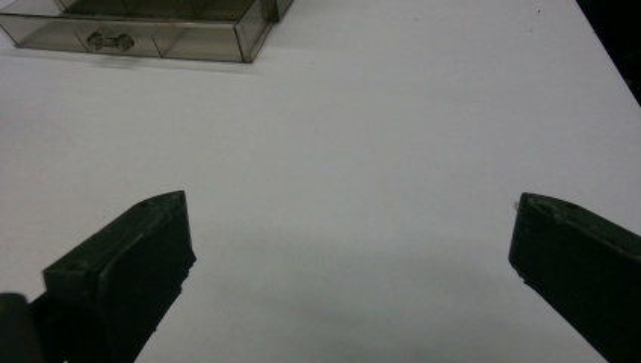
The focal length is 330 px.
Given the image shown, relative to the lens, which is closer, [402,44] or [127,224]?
[127,224]

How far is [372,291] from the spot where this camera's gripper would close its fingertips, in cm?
4.4

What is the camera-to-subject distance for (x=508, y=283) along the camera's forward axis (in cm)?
13.2

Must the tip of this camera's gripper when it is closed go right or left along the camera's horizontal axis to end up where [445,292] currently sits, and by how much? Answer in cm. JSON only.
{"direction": "right", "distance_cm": 4.2}

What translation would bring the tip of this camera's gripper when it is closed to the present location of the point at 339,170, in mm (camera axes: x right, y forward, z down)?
(2, 64, -15)

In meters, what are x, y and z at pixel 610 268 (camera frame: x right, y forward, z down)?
(0.058, 0.065, 0.017)

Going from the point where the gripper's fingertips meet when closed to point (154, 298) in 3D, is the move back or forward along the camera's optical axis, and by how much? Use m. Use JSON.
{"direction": "back", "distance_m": 0.044}

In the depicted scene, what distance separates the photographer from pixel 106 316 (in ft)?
0.179

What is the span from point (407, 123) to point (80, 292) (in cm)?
18.1

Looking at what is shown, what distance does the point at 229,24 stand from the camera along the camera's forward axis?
0.227 meters

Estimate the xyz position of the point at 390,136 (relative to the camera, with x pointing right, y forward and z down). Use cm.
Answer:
(4.2, 19.1, -2.6)

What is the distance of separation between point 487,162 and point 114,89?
0.255 metres

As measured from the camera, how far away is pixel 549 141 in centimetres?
18.2

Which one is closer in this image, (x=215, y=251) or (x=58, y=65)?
(x=215, y=251)

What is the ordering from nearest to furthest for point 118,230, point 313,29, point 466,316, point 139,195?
point 118,230, point 466,316, point 139,195, point 313,29

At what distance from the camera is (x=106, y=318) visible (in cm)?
5.4

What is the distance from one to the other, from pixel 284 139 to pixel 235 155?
0.099 feet

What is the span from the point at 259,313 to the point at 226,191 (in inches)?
2.67

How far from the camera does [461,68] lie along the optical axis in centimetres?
23.2

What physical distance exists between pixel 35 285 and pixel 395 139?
0.185m

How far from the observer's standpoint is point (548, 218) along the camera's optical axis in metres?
0.078

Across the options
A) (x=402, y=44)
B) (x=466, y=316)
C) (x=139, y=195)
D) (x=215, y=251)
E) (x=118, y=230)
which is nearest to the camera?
(x=118, y=230)

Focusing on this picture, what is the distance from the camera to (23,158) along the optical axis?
0.196 meters

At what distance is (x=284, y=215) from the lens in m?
0.160

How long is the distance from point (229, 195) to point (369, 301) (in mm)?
87

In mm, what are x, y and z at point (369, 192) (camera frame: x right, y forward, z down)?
(25, 166, 5)

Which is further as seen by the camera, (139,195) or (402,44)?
(402,44)
